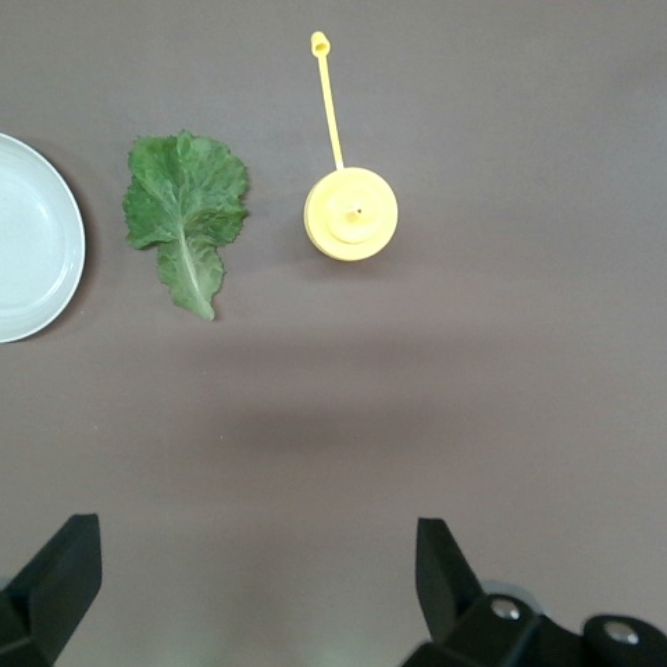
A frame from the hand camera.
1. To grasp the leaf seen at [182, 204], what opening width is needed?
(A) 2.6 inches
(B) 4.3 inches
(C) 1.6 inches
B
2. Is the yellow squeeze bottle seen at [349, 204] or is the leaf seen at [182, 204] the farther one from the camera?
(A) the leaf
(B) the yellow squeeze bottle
A
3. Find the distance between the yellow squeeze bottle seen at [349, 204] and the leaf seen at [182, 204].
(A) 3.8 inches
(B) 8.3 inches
B
